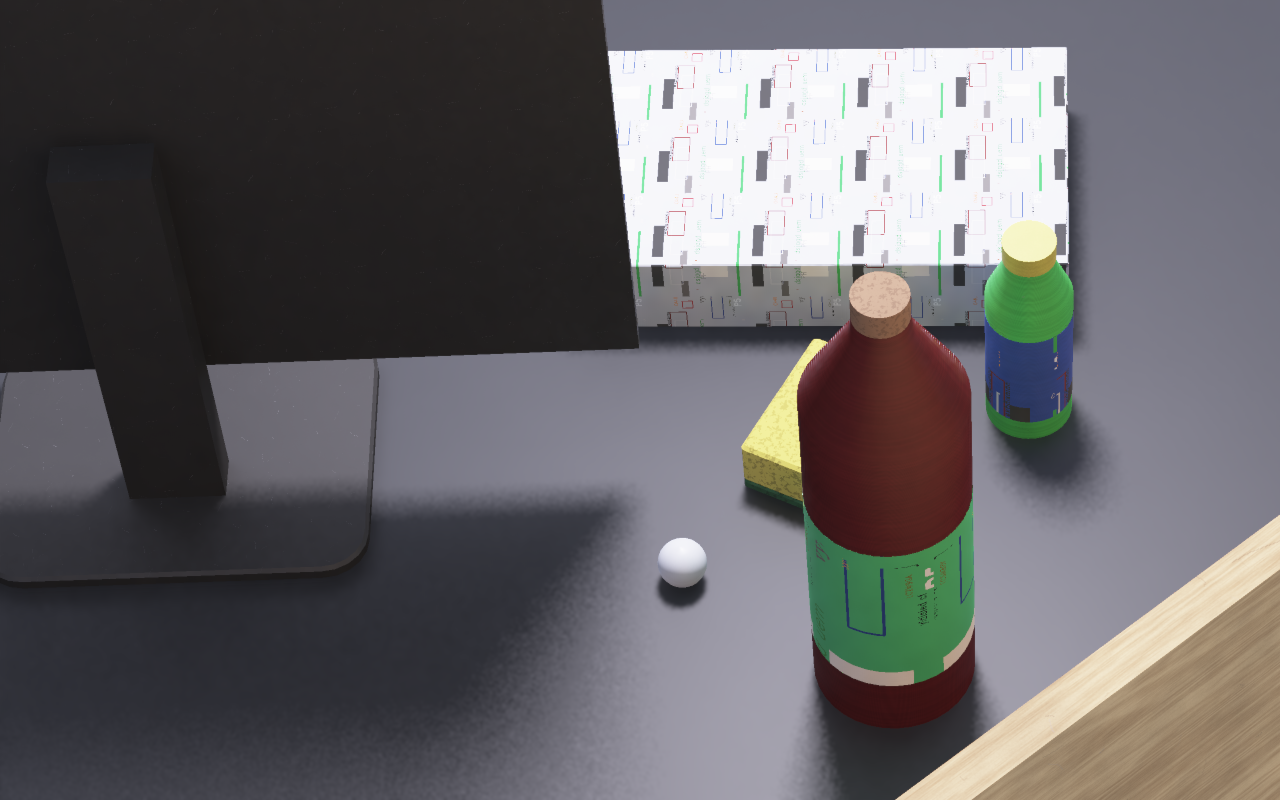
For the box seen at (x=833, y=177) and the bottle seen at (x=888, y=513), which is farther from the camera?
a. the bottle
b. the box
b
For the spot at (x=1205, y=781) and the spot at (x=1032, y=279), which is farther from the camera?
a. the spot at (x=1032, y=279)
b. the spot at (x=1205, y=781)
a
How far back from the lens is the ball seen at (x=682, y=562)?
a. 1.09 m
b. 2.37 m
b
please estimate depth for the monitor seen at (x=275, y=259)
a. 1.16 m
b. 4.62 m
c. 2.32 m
c
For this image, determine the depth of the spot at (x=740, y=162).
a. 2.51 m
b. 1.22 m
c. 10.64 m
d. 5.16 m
a
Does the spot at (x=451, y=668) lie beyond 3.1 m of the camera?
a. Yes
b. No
b
